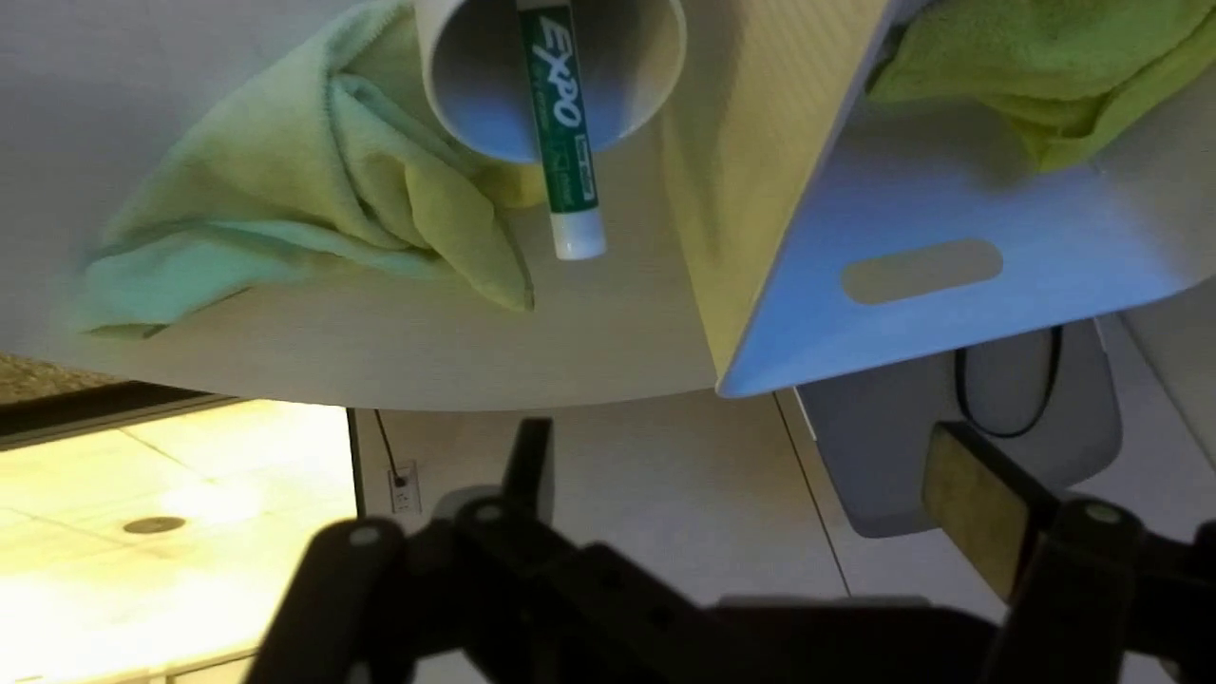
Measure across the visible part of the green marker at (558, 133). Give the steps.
True size ~ 1.6 cm
Edges: (538, 136), (586, 129)
Size in pixels = sqrt((586 - 538)**2 + (136 - 129)**2) = 49 px
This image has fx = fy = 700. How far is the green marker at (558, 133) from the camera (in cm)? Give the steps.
Depth = focal length * true size / size in pixels = 700 * 1.6 / 49 = 22.9 cm
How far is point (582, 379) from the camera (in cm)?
76.4
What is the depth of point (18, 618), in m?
3.49
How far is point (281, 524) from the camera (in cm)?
336.2
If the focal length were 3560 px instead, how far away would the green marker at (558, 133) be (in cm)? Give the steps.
Depth = focal length * true size / size in pixels = 3560 * 1.6 / 49 = 116.2 cm
